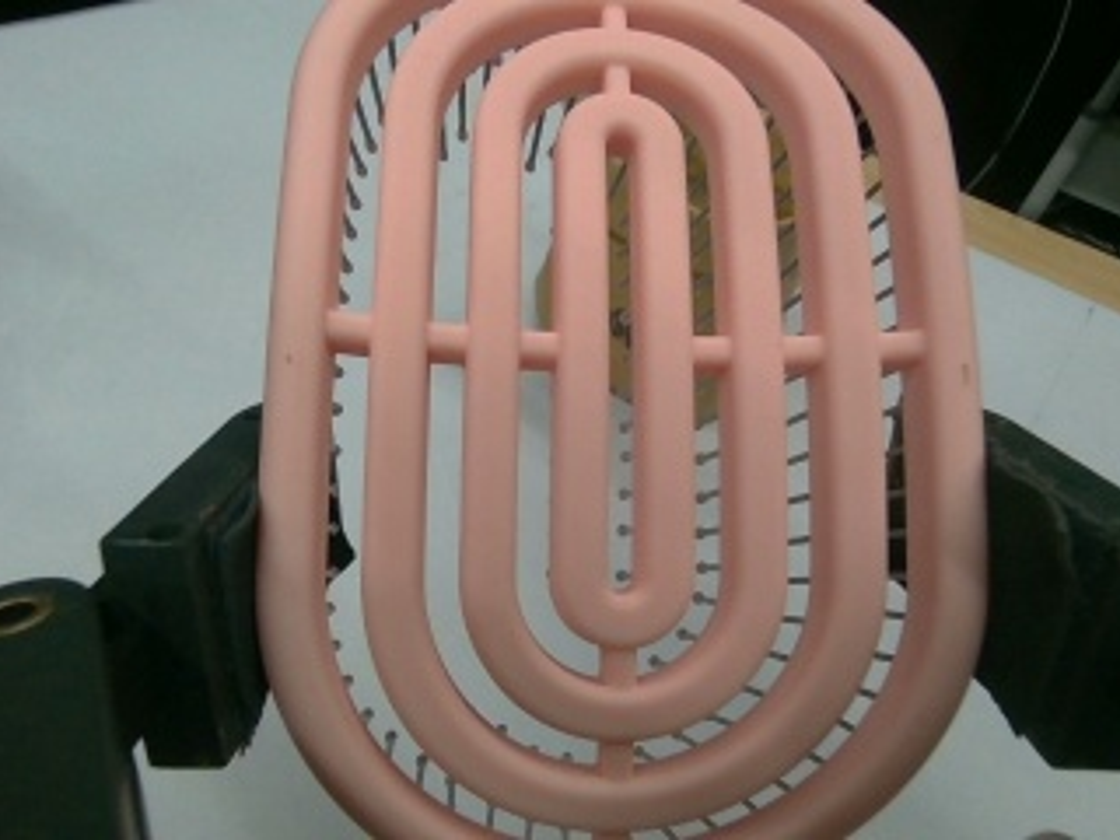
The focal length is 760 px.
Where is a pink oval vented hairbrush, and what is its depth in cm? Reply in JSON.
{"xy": [635, 705], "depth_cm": 7.1}
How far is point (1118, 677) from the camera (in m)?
0.065
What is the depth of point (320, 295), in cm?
7.7
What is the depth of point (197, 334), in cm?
25.4
